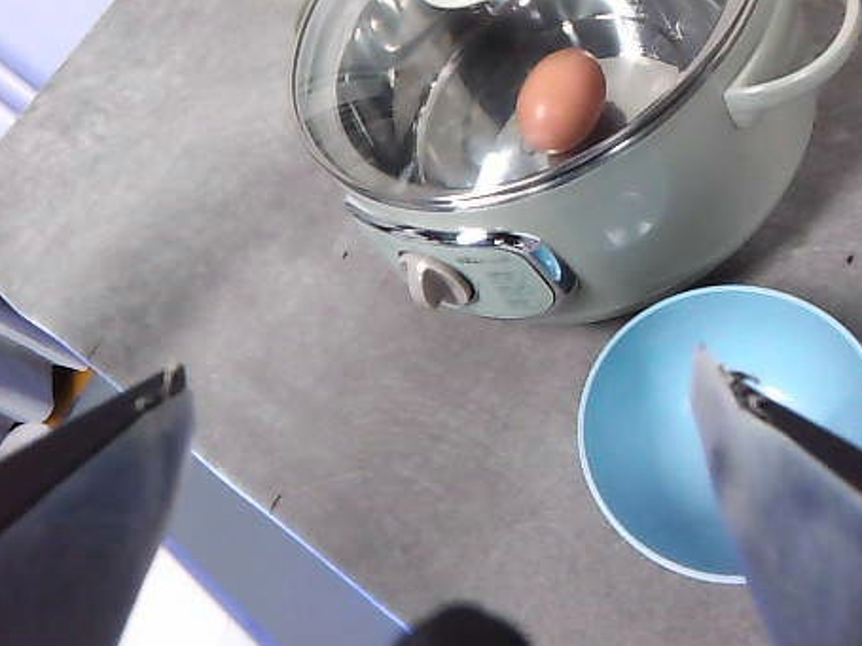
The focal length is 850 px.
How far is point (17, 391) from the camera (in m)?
1.63
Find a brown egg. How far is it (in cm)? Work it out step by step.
Pixel: (561, 99)
Endpoints: (537, 149), (586, 53)
Size in the image = sqrt((586 - 537)^2 + (149 - 53)^2) = 108 px
Physical size: about 5.4 cm
Distance = focal length * physical size / size in the image = 850 * 5.4 / 108 = 42.5 cm
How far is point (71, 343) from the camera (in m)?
0.63
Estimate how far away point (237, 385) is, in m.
0.54
